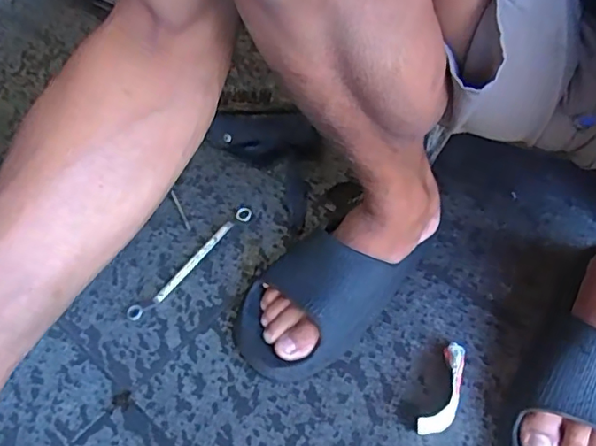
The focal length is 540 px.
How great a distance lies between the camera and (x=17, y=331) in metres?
0.278

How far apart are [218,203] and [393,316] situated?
0.821ft

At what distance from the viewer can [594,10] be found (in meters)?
0.377

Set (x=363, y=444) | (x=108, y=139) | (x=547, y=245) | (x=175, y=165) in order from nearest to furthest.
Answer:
1. (x=108, y=139)
2. (x=175, y=165)
3. (x=363, y=444)
4. (x=547, y=245)

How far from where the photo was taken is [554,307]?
1.753ft

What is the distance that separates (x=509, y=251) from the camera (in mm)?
583

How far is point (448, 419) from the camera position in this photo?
461 millimetres

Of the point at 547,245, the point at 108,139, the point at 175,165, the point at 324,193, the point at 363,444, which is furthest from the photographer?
the point at 324,193

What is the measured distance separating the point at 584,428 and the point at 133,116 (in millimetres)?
410

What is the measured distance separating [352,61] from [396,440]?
322 mm

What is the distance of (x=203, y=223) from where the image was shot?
0.628 meters

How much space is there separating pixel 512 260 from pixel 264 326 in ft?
0.906

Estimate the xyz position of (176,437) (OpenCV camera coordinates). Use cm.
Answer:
(-10.6, 18.8, 46.9)

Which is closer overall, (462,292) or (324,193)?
(462,292)

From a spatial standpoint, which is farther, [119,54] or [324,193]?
[324,193]

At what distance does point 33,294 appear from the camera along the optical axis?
28.4 cm

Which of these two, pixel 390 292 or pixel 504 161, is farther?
pixel 504 161

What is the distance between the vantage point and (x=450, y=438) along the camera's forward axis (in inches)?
17.90

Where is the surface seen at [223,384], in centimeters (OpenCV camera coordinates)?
(-6.9, 15.1, 50.0)

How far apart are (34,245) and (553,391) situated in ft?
1.301

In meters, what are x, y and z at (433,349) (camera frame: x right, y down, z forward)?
(0.130, 0.121, 0.510)

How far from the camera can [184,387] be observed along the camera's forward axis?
0.499m

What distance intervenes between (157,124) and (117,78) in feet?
0.116
